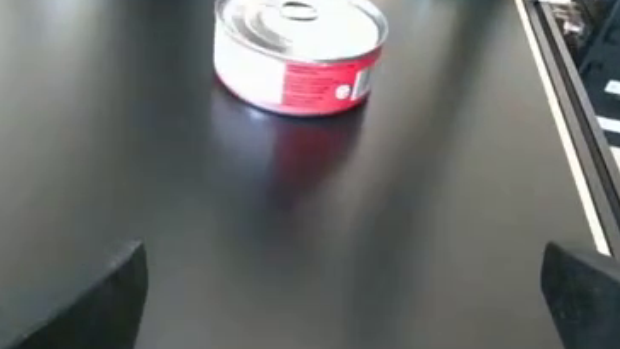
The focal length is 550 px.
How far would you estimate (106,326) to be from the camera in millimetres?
88

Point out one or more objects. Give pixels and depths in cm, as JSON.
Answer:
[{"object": "red-labelled can", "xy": [300, 43], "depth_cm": 25.1}]

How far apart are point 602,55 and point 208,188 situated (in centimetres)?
47.9

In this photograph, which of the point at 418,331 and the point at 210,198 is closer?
the point at 418,331

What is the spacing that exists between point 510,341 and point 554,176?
10.1cm

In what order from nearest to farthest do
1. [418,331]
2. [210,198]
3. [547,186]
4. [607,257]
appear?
[607,257], [418,331], [210,198], [547,186]

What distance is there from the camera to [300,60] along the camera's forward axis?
0.793 ft

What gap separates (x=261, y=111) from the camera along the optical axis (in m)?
0.26

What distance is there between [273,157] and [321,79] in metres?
0.04

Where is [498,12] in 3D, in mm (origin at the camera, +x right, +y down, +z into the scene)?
(132, -114, 388)

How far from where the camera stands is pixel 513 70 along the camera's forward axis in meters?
0.33

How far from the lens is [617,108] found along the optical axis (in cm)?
57.6

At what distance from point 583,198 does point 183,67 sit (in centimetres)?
20.1

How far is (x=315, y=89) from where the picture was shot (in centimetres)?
25.2

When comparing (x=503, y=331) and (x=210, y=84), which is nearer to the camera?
(x=503, y=331)

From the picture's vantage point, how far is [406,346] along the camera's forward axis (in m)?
0.18

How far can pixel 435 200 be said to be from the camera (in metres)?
0.23

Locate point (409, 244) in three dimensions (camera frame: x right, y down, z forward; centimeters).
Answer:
(3.8, 2.7, 21.3)
